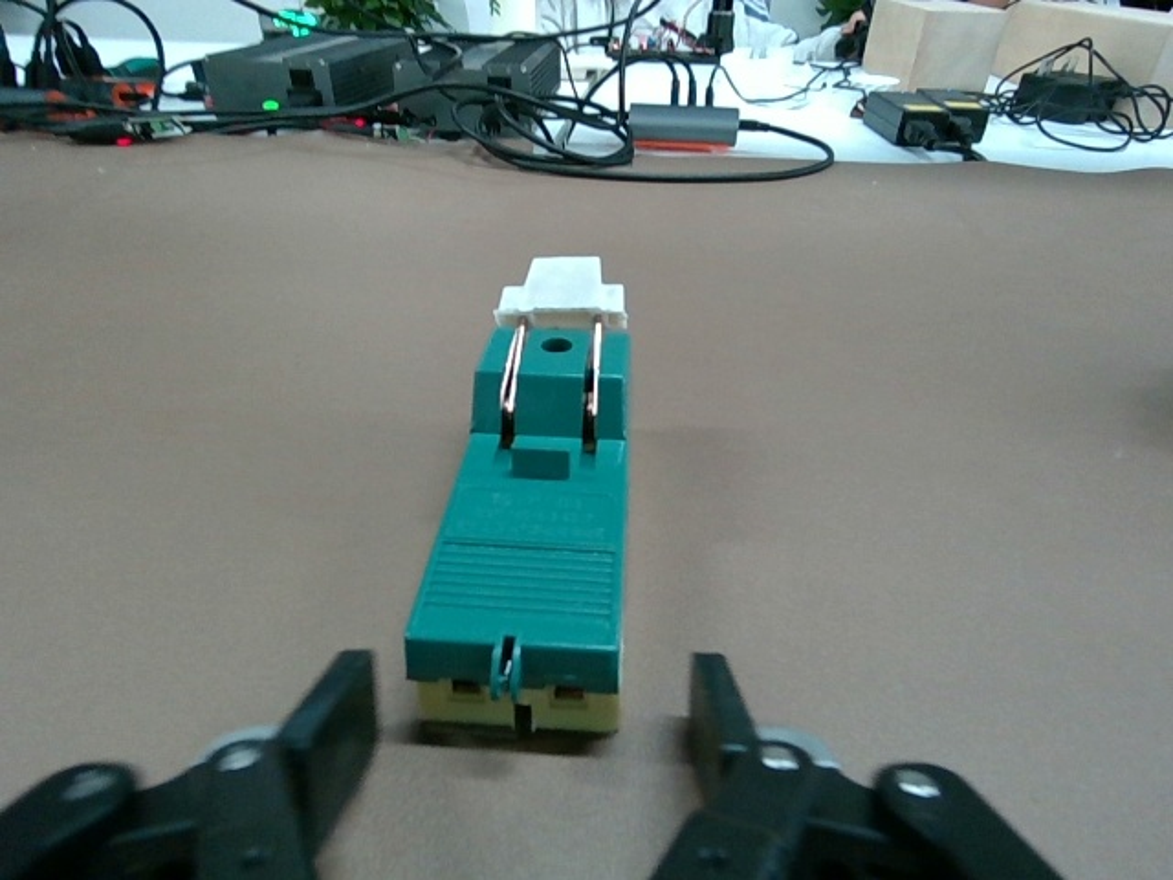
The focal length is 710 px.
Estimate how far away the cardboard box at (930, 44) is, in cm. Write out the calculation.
Physical size: about 15.8 cm
Endpoints: (867, 44), (997, 44)
Apparent size = 997 - 867 = 130 px
Depth = focal length * physical size / apparent size = 710 * 15.8 / 130 = 86.3 cm
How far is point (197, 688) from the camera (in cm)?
16.2
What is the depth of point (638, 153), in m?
0.588
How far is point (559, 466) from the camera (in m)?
0.176
